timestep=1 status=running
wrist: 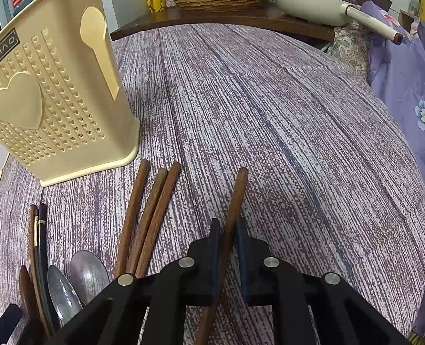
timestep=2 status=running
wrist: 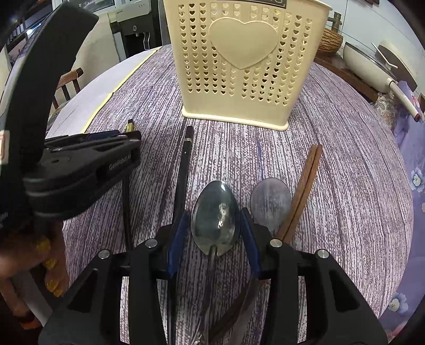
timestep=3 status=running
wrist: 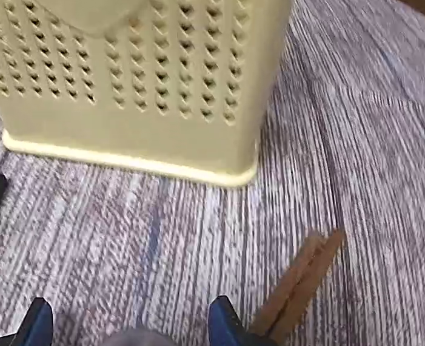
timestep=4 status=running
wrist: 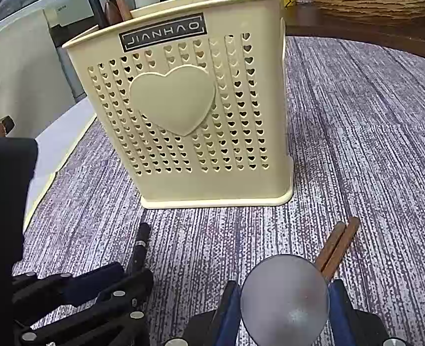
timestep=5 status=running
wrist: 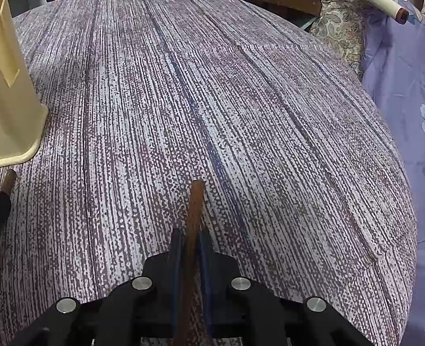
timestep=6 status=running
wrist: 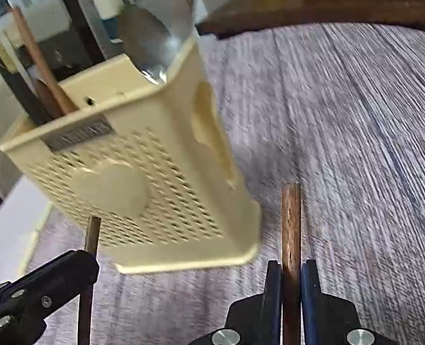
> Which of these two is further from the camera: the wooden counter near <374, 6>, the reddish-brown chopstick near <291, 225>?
wooden counter
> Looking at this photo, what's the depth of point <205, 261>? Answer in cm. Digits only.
25.8
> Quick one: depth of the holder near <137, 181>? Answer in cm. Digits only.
20.0
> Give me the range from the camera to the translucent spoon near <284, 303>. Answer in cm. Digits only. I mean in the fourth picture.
10.6
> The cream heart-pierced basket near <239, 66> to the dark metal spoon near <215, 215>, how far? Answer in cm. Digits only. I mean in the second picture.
12.4
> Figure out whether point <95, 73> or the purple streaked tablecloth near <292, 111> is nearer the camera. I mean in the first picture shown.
point <95, 73>
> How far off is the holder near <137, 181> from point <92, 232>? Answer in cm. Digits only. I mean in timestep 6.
4.2
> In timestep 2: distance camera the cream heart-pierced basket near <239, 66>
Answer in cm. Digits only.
12.1
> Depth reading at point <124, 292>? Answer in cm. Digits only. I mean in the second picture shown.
8.8
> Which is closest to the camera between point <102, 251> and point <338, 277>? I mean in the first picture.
point <338, 277>
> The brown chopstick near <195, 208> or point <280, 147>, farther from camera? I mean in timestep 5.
point <280, 147>
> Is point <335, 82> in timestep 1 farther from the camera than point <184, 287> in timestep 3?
yes
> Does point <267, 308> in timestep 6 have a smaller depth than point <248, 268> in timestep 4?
yes
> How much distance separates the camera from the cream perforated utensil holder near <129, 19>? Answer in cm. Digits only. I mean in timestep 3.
11.5
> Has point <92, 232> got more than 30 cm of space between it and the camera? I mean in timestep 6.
no
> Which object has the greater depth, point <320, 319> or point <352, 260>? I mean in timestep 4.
point <352, 260>
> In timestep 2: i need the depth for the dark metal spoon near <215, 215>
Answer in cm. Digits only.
10.8
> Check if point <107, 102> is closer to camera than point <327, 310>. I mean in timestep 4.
no
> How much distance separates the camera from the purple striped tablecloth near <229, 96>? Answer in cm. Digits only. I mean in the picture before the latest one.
18.8
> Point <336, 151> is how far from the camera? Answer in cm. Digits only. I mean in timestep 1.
15.2
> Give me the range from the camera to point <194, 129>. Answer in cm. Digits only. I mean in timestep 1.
17.7
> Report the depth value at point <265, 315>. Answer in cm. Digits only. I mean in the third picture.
12.4
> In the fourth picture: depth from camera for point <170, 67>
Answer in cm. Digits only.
17.0
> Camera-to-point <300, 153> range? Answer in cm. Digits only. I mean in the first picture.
15.1
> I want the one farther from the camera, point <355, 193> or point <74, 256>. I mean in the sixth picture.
point <355, 193>
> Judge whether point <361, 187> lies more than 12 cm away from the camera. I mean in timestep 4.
yes
